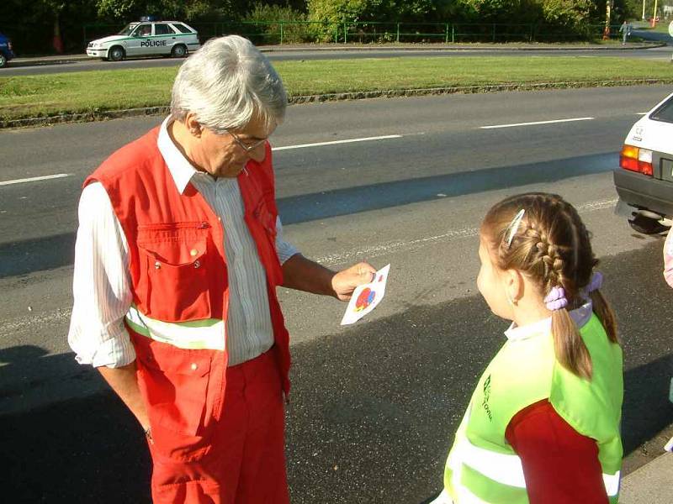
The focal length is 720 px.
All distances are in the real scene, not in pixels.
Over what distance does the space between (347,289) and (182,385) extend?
754 millimetres

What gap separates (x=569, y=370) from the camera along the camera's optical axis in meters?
1.74

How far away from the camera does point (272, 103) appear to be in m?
2.08

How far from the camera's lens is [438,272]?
20.2 ft

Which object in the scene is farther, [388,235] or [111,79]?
[111,79]

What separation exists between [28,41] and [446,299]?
34052 millimetres

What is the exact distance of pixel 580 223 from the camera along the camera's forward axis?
1900 mm

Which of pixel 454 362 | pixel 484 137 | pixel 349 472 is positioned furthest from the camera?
pixel 484 137

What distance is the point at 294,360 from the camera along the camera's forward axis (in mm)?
4695

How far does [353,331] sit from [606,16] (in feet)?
186

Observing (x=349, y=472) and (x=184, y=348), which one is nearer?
(x=184, y=348)

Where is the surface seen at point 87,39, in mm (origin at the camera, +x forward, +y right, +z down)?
(34812, -12044, -10297)

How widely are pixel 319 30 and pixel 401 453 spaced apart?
124 ft

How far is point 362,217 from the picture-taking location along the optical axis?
25.0 ft

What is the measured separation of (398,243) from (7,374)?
367cm

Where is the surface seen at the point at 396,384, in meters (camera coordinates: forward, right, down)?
(4.39, 0.37, 0.81)

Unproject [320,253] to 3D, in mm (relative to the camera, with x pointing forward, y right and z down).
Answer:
(6543, -141, 11)

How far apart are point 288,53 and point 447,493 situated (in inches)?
1205

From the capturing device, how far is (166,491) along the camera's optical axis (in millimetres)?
2250

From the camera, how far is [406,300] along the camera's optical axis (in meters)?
5.61

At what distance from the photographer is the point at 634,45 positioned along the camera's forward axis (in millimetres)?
46531

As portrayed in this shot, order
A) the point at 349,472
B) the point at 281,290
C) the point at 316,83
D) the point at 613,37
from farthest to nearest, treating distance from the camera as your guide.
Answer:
the point at 613,37, the point at 316,83, the point at 281,290, the point at 349,472

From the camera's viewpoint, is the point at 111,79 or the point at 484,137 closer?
the point at 484,137
